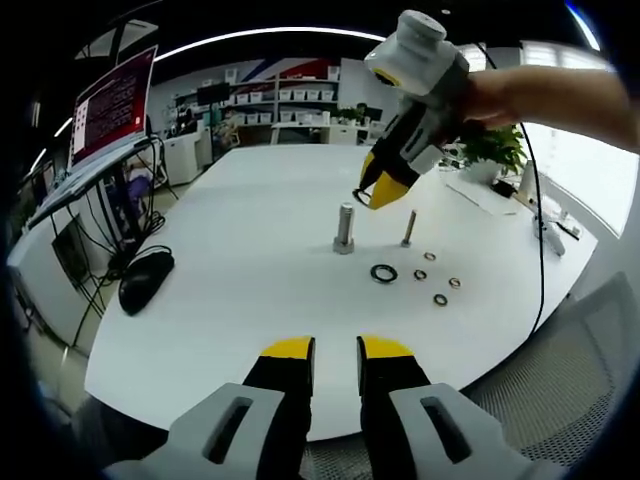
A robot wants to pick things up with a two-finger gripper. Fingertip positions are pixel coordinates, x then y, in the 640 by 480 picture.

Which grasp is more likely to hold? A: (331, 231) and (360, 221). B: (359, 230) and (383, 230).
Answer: A

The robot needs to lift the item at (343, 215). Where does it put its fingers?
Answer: [[324, 225], [367, 227]]

